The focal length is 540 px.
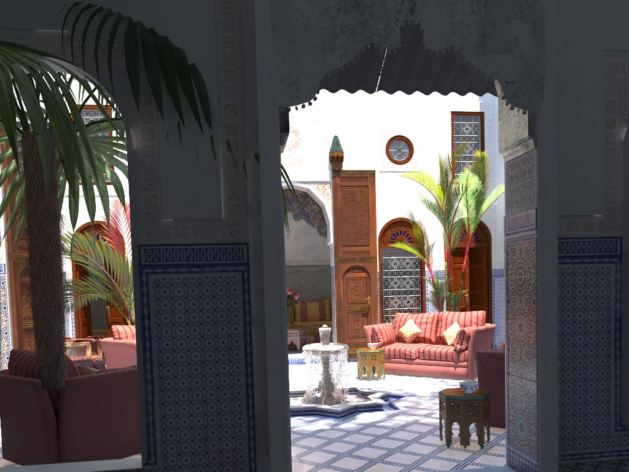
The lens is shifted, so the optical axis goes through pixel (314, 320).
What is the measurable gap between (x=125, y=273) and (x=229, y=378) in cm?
370

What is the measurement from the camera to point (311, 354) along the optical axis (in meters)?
4.58

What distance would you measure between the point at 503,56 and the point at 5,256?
452 centimetres

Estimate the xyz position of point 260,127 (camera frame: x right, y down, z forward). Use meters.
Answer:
(-0.21, -0.75, 2.09)

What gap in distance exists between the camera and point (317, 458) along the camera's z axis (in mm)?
3146

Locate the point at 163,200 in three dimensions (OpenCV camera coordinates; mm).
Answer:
(-650, -521, 2320)

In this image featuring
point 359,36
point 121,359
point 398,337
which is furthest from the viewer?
point 398,337

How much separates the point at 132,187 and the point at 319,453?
72.8 inches

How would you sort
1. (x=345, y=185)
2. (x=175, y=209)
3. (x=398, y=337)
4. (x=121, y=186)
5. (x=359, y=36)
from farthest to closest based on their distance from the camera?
(x=345, y=185), (x=398, y=337), (x=121, y=186), (x=175, y=209), (x=359, y=36)

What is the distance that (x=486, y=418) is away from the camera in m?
3.25

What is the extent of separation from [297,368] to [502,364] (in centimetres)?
352

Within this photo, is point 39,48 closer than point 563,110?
Yes

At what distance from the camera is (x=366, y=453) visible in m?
3.20

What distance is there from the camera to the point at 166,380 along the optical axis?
2369mm

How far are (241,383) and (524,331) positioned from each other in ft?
4.23

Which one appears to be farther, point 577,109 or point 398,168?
point 398,168

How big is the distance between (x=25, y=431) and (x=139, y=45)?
213 cm

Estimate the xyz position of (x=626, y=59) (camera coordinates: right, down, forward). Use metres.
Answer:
(1.50, -1.26, 2.59)

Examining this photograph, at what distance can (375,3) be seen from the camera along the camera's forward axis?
212 cm

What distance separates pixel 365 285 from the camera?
7.15 m

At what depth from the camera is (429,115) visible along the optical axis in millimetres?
7201

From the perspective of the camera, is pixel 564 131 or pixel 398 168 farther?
pixel 398 168

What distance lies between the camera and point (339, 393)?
15.2ft
